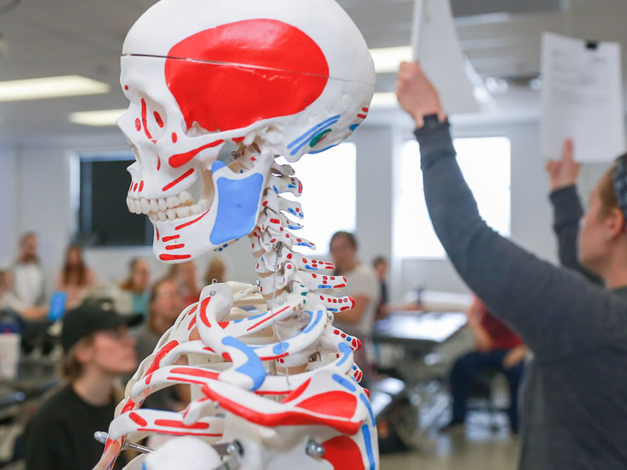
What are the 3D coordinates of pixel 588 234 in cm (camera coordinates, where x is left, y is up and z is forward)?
(-50, 0, 121)

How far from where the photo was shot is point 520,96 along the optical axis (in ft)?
19.0

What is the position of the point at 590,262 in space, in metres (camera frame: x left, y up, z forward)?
(-0.51, -0.05, 1.23)

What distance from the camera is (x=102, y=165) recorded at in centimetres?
844

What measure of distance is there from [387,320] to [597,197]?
4.01 m

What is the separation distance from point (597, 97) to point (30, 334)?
13.1ft

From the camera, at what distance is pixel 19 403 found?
9.59 feet

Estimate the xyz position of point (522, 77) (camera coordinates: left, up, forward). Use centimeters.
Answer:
(-157, 119, 503)

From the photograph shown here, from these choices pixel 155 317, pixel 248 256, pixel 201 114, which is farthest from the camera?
pixel 248 256

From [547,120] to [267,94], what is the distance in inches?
37.7

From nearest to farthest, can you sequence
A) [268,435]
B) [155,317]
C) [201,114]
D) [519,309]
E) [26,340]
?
[268,435], [201,114], [519,309], [155,317], [26,340]

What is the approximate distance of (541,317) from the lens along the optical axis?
1030 mm

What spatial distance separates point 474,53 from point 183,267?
95.4 inches

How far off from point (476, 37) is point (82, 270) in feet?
12.7

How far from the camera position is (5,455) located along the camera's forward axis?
4.14 metres

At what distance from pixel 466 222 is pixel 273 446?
549 millimetres

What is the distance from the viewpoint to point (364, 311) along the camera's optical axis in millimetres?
3534

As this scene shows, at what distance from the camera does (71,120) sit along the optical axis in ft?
22.8

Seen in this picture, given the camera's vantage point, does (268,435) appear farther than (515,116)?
No

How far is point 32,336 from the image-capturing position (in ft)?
14.5

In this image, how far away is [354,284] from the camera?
11.7 feet

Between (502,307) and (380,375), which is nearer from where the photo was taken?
(502,307)

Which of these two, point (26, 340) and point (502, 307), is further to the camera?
point (26, 340)
